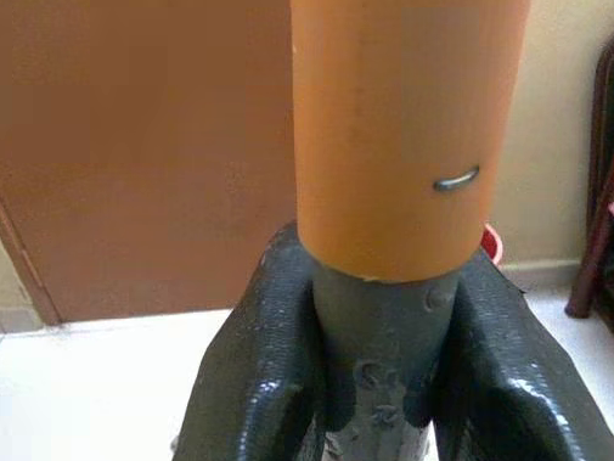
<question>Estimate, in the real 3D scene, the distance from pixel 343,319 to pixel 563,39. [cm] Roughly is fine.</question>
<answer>104cm.</answer>
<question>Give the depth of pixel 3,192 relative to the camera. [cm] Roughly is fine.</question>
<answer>104cm.</answer>
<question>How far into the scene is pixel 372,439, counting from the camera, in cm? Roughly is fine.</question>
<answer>8cm.</answer>
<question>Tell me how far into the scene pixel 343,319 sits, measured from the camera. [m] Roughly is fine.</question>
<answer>0.06m.</answer>
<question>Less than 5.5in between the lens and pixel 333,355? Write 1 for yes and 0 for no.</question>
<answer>1</answer>
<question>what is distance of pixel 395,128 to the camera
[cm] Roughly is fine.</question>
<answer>6cm.</answer>
